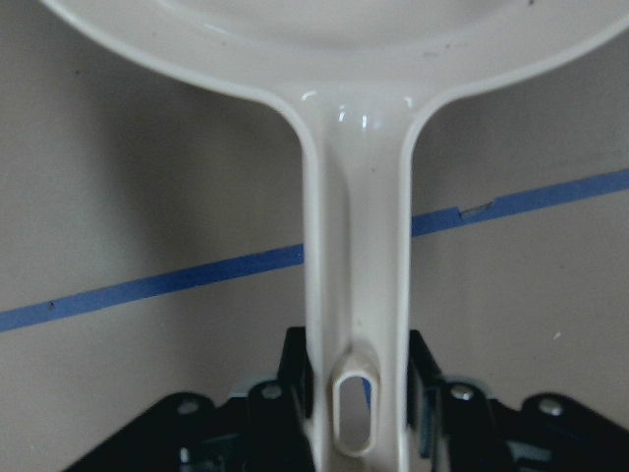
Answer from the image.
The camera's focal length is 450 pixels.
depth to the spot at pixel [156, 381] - 221mm
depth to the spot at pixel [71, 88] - 175mm
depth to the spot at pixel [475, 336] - 224mm
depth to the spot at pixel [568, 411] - 98mm
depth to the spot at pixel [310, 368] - 131mm
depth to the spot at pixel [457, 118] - 192mm
